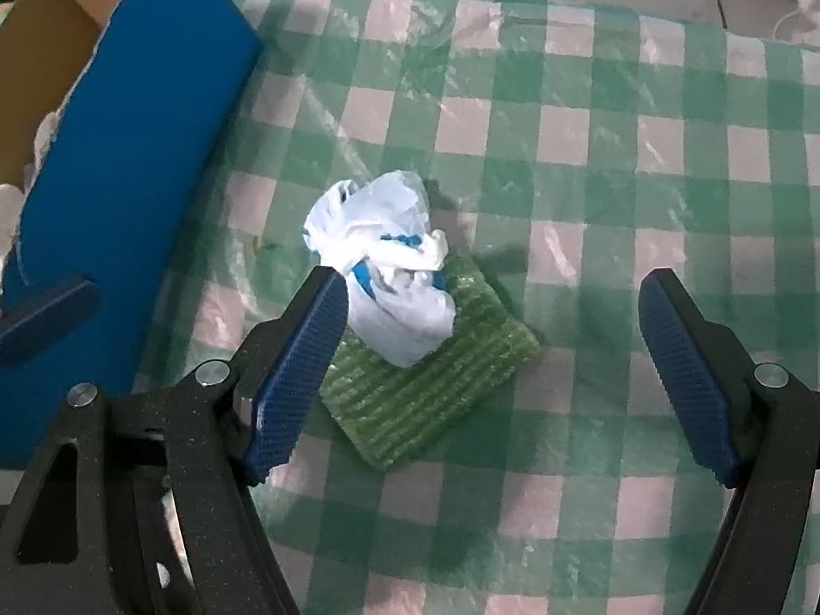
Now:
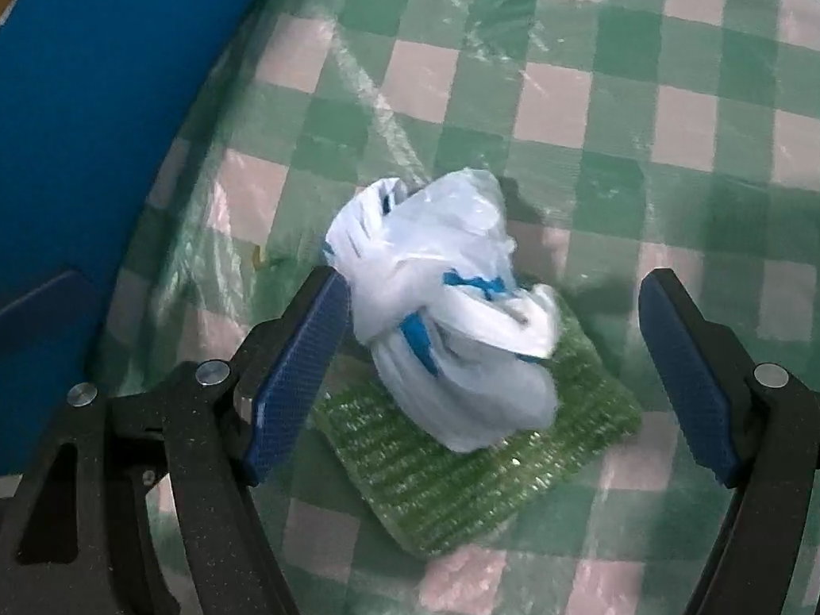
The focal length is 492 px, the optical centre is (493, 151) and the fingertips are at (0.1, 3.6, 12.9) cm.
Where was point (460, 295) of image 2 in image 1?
[390, 246]
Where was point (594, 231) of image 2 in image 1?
[496, 213]
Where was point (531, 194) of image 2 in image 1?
[448, 189]
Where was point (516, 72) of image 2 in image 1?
[435, 105]
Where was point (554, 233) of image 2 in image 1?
[465, 216]
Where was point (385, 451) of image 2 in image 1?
[349, 377]
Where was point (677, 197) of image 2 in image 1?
[561, 187]
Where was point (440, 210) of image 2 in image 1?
[379, 198]
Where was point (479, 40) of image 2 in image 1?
[408, 84]
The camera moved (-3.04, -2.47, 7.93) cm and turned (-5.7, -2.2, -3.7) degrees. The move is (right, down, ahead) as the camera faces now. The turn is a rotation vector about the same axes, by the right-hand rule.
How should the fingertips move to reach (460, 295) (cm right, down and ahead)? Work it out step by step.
In image 1: (390, 246)
Lens distortion: small
Without the rotation = (390, 246) rotated by (5.7, 2.2, 3.7) degrees = (407, 189)
Disparity in y = 189 − 295 = -106 px
Pixels from centre = 189 − 151 = 38 px
Depth = (focal length × move down − pixels from centre × move ahead) ÷ disparity = (492 × (-2.47) − 38 × 7.93) ÷ (-106) = (-1215.24 − 301.34) ÷ (-106) = -1516.58 ÷ (-106) = 14.3 cm
Right of the camera = (x − centre x) × depth ÷ focal length = (460 − 493) × 14.3 ÷ 492 = -1.0 cm
Down from the camera = (y − centre y) × depth ÷ focal length = (295 − 151) × 14.3 ÷ 492 = 4.2 cm
From the fingertips = (right, down, depth) − fingertips = (-1.0, 4.2, 14.3) − (0.1, 3.6, 12.9) = (-1.1, 0.6, 1.4) cm
If I closed now, would that point be between the fingertips? maybe
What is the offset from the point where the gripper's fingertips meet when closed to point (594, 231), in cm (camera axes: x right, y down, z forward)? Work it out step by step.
In image 1: (496, 213)
Lens distortion: small
Without the rotation = (496, 213) rotated by (5.7, 2.2, 3.7) degrees = (512, 164)
Disparity in x = 512 − 594 = -82 px
Pixels from centre = 512 − 493 = 19 px
Depth = (focal length × move right − pixels from centre × move ahead) ÷ disparity = (492 × (-3.04) − 19 × 7.93) ÷ (-82) = (-1495.68 − 150.67) ÷ (-82) = -1646.35 ÷ (-82) = 20.1 cm
Right of the camera = (x − centre x) × depth ÷ focal length = (594 − 493) × 20.1 ÷ 492 = 4.1 cm
Down from the camera = (y − centre y) × depth ÷ focal length = (231 − 151) × 20.1 ÷ 492 = 3.3 cm
From the fingertips = (right, down, depth) − fingertips = (4.1, 3.3, 20.1) − (0.1, 3.6, 12.9) = (4.0, -0.3, 7.2) cm
If I closed now, would that point be between the fingertips? no
